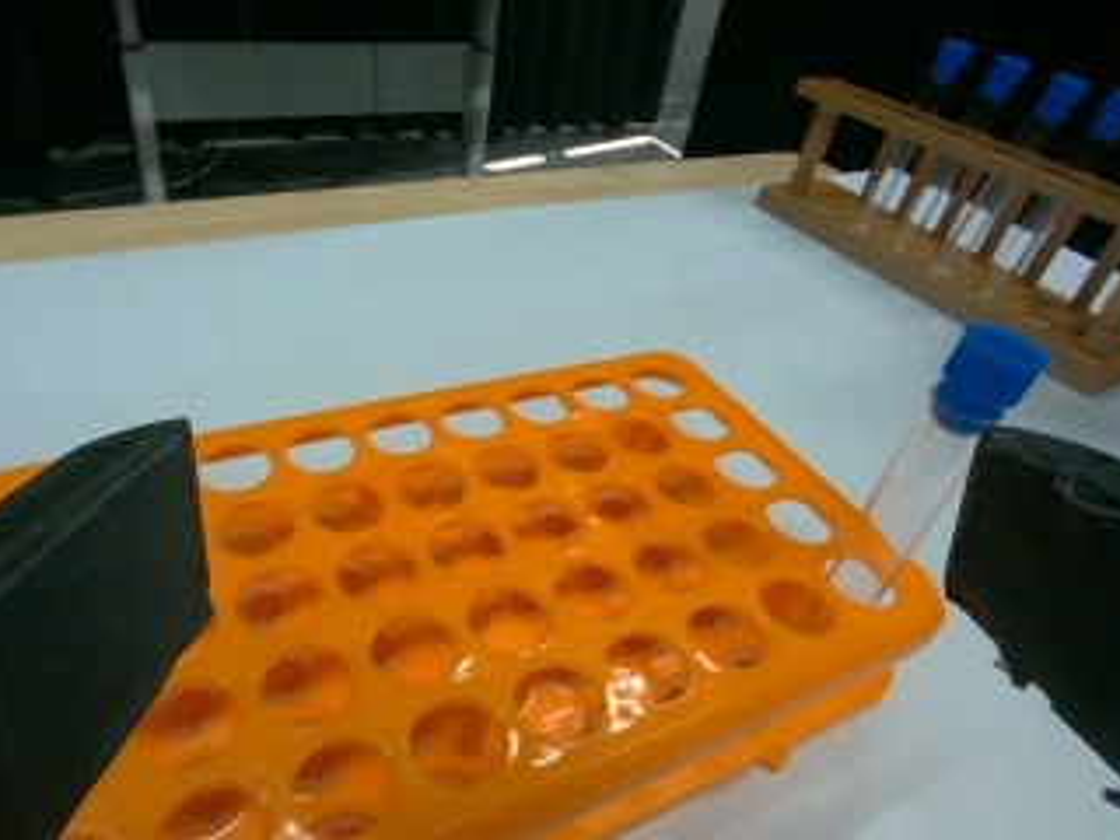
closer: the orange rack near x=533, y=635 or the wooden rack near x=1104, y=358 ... the orange rack
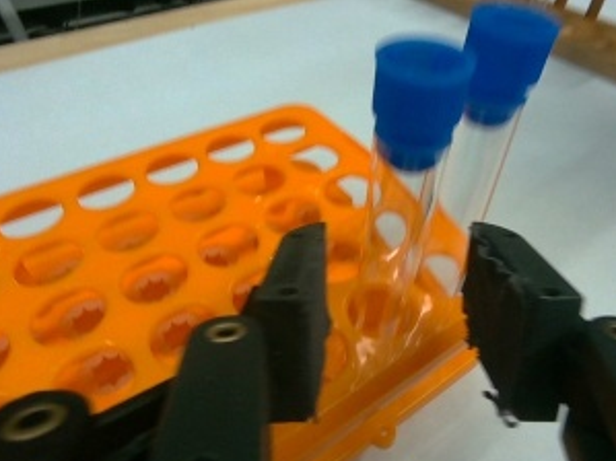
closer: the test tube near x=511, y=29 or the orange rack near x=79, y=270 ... the test tube
